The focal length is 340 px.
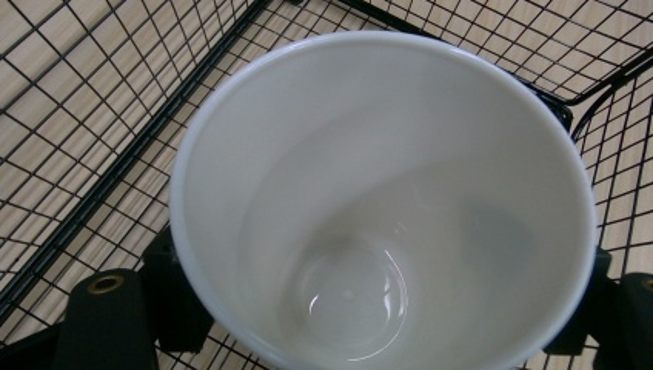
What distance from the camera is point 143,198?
16.5cm

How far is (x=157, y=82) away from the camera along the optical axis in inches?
6.70

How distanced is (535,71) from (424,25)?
79 mm

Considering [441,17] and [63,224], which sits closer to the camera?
[63,224]

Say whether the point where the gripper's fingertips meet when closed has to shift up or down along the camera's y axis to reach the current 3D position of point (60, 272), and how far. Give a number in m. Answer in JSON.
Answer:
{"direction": "down", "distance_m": 0.032}

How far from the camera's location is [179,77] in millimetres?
185

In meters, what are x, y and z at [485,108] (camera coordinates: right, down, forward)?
(0.031, -0.015, 0.065)

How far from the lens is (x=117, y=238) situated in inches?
6.20

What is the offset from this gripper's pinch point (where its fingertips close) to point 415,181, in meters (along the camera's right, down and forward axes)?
(0.015, -0.009, -0.021)

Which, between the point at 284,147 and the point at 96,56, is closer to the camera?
the point at 284,147

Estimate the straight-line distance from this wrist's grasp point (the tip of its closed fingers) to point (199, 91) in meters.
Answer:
0.125

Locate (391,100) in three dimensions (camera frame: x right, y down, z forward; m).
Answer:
(0.015, -0.019, 0.076)

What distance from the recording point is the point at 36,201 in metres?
0.159

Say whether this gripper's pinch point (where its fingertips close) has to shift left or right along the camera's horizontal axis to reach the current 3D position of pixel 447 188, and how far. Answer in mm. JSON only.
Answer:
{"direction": "right", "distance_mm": 21}

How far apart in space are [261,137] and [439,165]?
4.4 cm

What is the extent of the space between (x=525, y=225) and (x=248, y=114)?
58 mm

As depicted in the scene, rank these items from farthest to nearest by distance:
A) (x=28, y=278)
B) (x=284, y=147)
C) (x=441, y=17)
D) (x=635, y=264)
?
(x=441, y=17)
(x=635, y=264)
(x=28, y=278)
(x=284, y=147)

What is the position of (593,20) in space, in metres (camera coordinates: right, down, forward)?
(0.193, -0.119, 0.239)

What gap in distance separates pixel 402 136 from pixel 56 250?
0.162m

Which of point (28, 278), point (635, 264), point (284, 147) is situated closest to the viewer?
point (284, 147)

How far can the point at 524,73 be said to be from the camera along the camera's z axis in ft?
0.714

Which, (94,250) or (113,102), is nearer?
(94,250)

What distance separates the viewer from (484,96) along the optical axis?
0.064 metres

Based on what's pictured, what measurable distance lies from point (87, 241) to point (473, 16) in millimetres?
268

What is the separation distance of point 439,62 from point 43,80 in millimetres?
211

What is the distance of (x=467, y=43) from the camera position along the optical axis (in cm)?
22.1

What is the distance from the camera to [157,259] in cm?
6.8
